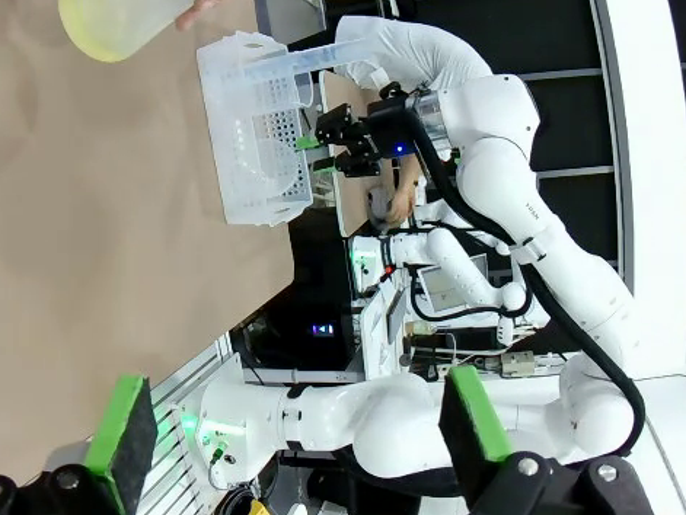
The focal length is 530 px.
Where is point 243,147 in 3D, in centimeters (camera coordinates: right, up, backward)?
(-15.6, 17.4, -81.3)

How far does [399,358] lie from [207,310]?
1950 mm

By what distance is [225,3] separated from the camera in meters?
0.81

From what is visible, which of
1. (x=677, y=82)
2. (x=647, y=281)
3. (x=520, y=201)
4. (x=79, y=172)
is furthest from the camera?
(x=647, y=281)

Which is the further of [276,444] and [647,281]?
[647,281]

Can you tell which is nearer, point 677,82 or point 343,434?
point 343,434

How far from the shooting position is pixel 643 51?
12.523 ft

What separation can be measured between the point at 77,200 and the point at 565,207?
15.220 ft

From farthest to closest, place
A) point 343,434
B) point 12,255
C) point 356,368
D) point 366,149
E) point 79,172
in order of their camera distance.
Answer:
point 356,368 → point 343,434 → point 366,149 → point 79,172 → point 12,255

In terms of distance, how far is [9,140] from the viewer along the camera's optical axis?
14.94 inches

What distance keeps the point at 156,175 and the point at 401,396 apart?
48.6cm

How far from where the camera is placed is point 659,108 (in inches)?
153.49

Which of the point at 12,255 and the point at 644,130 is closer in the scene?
the point at 12,255

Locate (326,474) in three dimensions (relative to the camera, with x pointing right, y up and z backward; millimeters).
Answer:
(-75, -1242, -2840)

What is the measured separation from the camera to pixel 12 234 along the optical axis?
38.2 centimetres

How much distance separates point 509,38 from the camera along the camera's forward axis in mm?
4276

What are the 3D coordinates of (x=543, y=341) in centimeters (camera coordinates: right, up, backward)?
(195.9, -81.5, -484.7)

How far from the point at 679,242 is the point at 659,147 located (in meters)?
0.87

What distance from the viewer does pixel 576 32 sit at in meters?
4.10

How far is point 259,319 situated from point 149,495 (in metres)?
1.89

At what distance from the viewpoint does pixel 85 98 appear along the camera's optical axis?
0.48 metres

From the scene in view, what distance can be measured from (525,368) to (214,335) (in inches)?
181.32

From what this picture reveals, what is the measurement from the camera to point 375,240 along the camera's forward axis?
1.96 m
